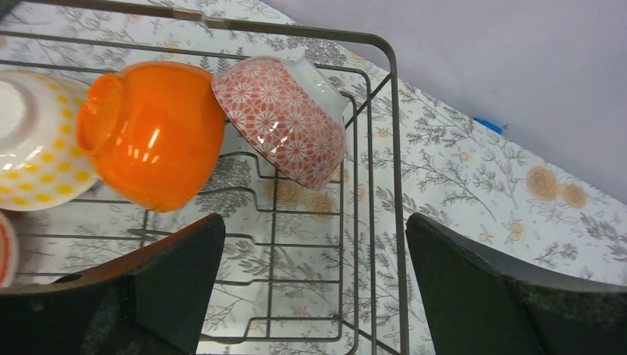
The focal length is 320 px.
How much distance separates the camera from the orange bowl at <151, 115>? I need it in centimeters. 19.6
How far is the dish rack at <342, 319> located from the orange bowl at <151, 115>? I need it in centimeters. 23.1
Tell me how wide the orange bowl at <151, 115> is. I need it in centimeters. 9.7
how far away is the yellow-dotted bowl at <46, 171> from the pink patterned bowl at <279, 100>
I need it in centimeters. 18.7
